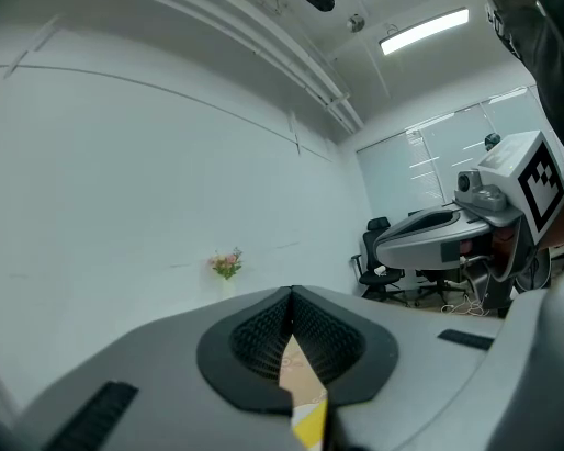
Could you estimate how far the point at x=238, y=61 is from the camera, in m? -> Its depth is about 1.30 metres.
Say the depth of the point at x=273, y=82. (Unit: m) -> 1.71 metres from the camera.
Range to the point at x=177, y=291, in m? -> 0.71 metres from the camera.
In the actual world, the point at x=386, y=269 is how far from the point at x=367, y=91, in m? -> Somewhere around 3.01 metres.
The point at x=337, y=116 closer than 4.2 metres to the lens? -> yep
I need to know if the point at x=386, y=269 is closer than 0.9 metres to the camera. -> nope
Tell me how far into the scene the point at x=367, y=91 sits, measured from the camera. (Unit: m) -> Depth: 2.23 metres.
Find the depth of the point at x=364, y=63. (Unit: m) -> It's about 1.83 metres away.
